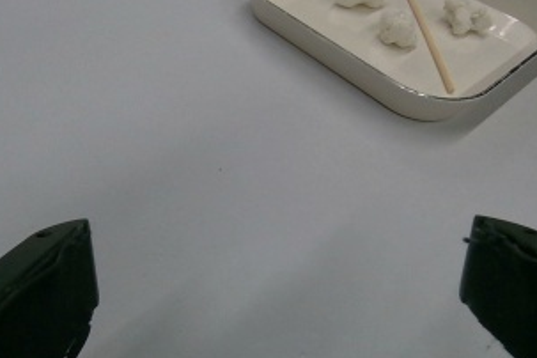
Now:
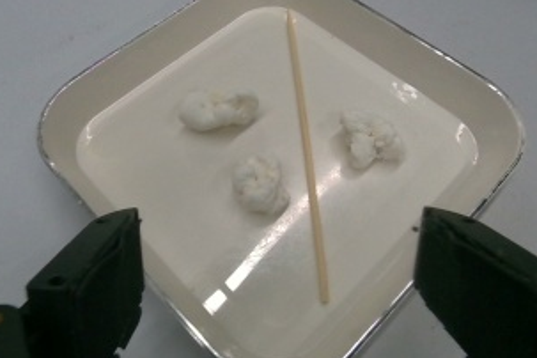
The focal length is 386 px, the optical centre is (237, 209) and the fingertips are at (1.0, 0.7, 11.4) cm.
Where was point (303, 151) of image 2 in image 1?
[418, 23]
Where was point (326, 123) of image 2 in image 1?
[430, 13]
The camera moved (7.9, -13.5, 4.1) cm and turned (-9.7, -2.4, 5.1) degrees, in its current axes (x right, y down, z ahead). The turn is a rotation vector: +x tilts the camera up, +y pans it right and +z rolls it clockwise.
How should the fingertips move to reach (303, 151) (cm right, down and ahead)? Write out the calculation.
Match in image 1: (418, 23)
Lens distortion: small
With the camera's turn undone = (418, 23) rotated by (9.7, 2.4, -5.1) degrees = (437, -90)
Parallax in y = -90 - 151 = -241 px
Pixels from centre = -90 - 209 = -299 px
Depth = (focal length · move down - pixels from centre · move ahead) / parallax = (386 · (-13.5) - (-299) · 4.1) / (-241) = (-5211 - (-1225.9)) / (-241) = -3985.1 / (-241) = 16.5 cm
Right of the camera = (x - centre x) · depth / focal length = (303 - 237) · 16.5 / 386 = 2.8 cm
Down from the camera = (y - centre y) · depth / focal length = (151 - 209) · 16.5 / 386 = -2.5 cm
From the fingertips = (right, down, depth) - fingertips = (2.8, -2.5, 16.5) - (1.0, 0.7, 11.4) = (1.8, -3.2, 5.1) cm
Between the fingers? no
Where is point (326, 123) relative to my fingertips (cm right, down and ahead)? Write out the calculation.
Match in image 1: (430, 13)
Lens distortion: small
With the camera's turn undone = (430, 13) rotated by (9.7, 2.4, -5.1) degrees = (451, -104)
Parallax in y = -104 - 123 = -227 px
Pixels from centre = -104 - 209 = -313 px
Depth = (focal length · move down - pixels from centre · move ahead) / parallax = (386 · (-13.5) - (-313) · 4.1) / (-227) = (-5211 - (-1283.3)) / (-227) = -3927.7 / (-227) = 17.3 cm
Right of the camera = (x - centre x) · depth / focal length = (326 - 237) · 17.3 / 386 = 4.0 cm
Down from the camera = (y - centre y) · depth / focal length = (123 - 209) · 17.3 / 386 = -3.9 cm
From the fingertips = (right, down, depth) - fingertips = (4.0, -3.9, 17.3) - (1.0, 0.7, 11.4) = (3.0, -4.6, 5.9) cm
Between the fingers? no
